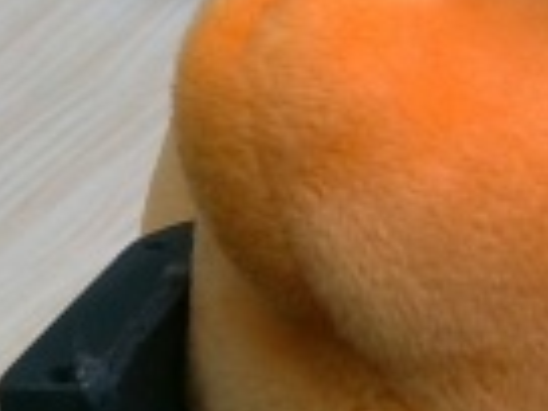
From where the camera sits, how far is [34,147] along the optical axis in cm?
26.6

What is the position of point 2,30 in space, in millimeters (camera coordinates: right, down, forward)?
(-86, -57, 309)

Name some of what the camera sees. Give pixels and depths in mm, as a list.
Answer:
- orange plush toy (533, 316): 61 mm

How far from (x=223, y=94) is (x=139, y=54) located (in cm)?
23.9

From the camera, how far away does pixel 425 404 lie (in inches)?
2.52

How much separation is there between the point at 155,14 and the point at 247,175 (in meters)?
0.260

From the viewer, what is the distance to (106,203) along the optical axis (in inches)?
9.76

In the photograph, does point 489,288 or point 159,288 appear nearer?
point 489,288

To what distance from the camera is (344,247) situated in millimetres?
63

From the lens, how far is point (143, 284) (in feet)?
0.273

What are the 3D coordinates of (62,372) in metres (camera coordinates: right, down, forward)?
(-0.016, 0.013, 0.072)

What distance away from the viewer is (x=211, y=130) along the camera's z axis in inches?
2.66

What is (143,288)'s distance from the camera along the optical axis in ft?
0.270

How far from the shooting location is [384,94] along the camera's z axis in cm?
6.3

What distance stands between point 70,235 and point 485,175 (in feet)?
0.626
